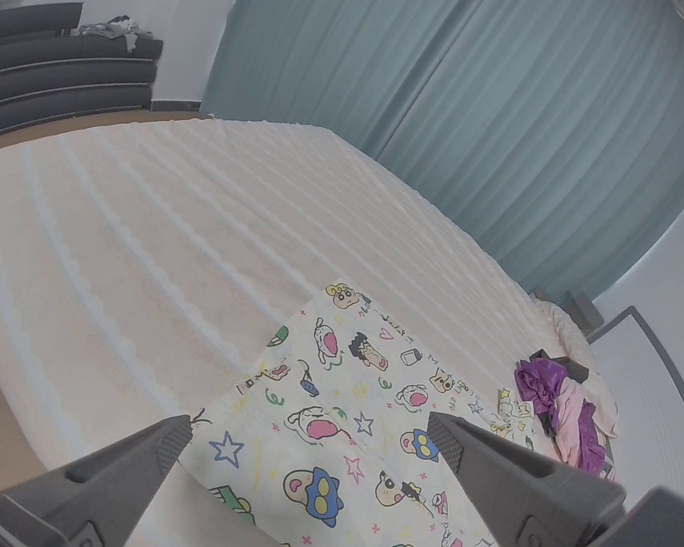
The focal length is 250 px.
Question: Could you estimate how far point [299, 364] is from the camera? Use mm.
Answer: Around 252 mm.

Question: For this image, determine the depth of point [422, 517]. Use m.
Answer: Around 0.187 m.

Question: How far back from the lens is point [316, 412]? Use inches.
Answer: Around 8.7 in.

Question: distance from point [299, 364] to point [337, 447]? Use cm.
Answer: Around 9.2 cm.

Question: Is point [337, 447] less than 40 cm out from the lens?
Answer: Yes.

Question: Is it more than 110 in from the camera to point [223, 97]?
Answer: No.

